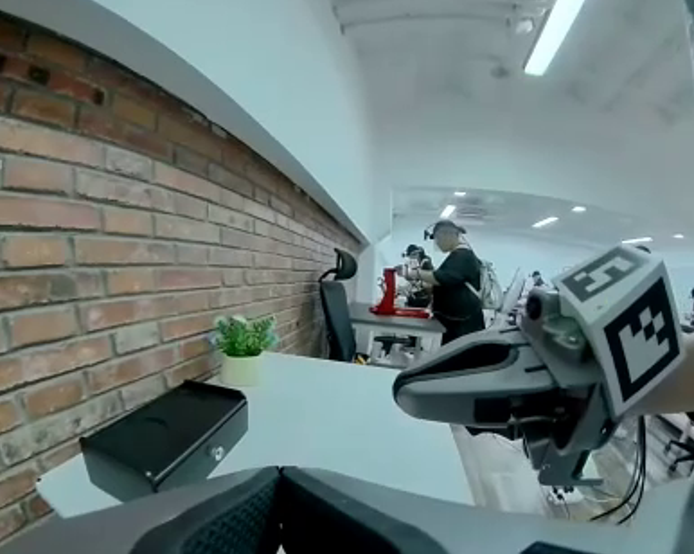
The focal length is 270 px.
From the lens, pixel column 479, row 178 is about 313 centimeters away.
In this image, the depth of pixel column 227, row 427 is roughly 35 centimeters.
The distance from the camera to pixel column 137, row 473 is 19 centimeters.
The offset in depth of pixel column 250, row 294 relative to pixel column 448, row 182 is -232 centimeters.
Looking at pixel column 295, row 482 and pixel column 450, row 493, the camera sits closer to pixel column 295, row 482.
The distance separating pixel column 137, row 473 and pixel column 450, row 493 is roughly 43 centimeters.
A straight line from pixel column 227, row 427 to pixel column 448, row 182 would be 345 centimeters long.
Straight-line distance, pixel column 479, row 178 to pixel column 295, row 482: 362 centimeters.
